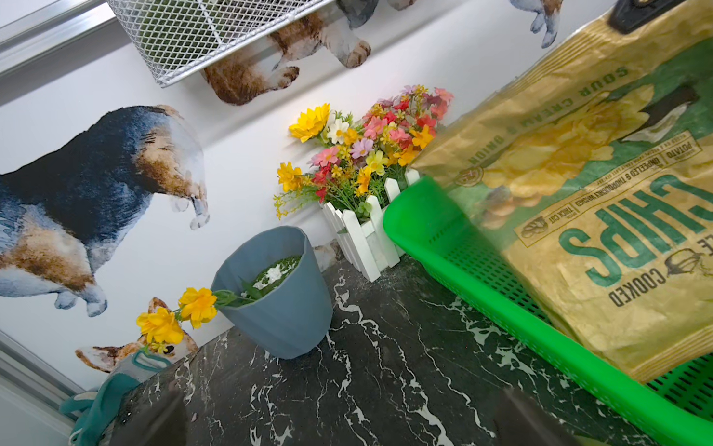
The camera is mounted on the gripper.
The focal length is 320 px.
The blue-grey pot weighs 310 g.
Which sits closer to the camera, the spot at column 316, row 441 or the spot at column 244, row 276, in this frame?

the spot at column 316, row 441

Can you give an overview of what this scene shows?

A dark marbled surface holds a blue-grey pot with yellow flowers, a white picket-fence planter full of colourful flowers, and a green basket with a bag of chips in it. Behind them is a white wall printed with dogs, with a white wire mesh basket at the top. A teal and grey item that looks like a glove lies at the lower left.

Tell me how far into the scene the spot at column 625, row 288 sits, measured from the camera. (Unit: cm)

about 24.4 centimetres

Which object lies further away from the lens, the spot at column 112, row 111 or the teal glove at pixel column 94, row 407?

the teal glove at pixel column 94, row 407

distance camera the spot at column 50, row 301
(Unit: cm)

about 43.7 centimetres

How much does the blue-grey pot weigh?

The blue-grey pot weighs 310 g.

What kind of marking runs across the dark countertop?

Thin, jagged white veins run across it, like marble.

